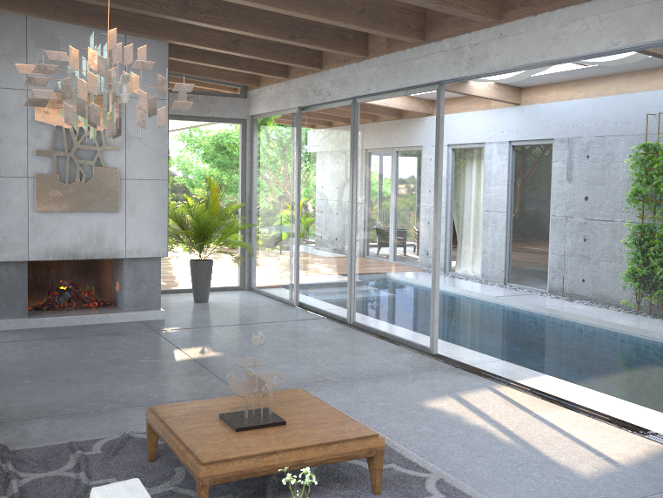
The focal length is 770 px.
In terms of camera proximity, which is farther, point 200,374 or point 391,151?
point 391,151

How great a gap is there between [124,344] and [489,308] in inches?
211

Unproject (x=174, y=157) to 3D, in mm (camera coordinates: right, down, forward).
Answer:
(-2348, -1379, 11710)

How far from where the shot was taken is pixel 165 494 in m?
4.29

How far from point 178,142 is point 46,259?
3.36 meters

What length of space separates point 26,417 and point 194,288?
5308 mm

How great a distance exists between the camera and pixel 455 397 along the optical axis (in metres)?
6.28

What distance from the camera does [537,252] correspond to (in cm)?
1254

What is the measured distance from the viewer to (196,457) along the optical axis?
3.94m

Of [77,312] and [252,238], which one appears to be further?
[252,238]

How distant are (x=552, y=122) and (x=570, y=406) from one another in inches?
277

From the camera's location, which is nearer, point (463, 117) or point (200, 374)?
point (200, 374)

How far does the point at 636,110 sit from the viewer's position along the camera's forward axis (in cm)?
1051

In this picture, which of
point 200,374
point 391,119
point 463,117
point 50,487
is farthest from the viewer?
point 463,117

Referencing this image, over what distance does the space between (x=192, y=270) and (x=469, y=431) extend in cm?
630

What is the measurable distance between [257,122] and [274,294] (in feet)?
8.76

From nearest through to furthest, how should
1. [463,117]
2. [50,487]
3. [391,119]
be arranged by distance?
[50,487]
[391,119]
[463,117]

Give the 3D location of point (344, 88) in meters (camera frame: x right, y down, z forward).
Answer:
(0.15, -1.92, 9.18)

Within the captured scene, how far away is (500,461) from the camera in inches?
190

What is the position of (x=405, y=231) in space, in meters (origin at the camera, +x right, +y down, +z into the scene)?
(0.79, -0.19, 8.28)

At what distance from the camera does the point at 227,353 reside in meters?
7.80

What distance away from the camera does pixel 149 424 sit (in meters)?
4.74

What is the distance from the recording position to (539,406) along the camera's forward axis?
6.05 m
